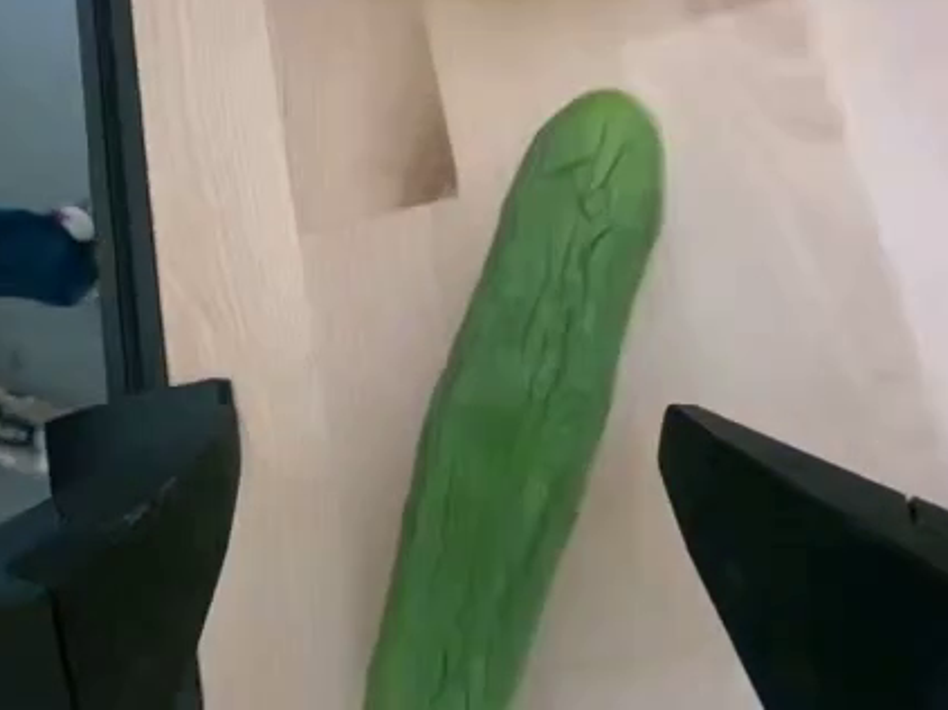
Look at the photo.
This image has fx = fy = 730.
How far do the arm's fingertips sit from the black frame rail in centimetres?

about 17.3cm

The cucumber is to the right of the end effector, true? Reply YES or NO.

YES

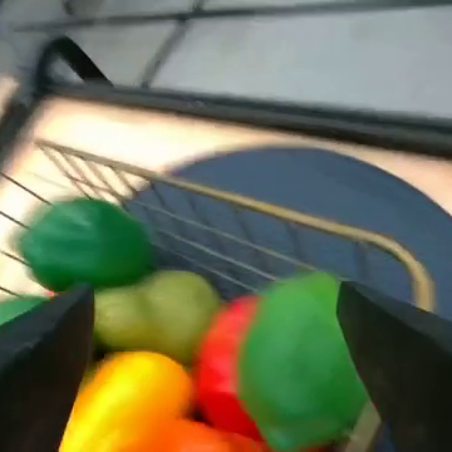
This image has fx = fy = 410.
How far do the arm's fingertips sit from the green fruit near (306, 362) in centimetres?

about 5.7cm

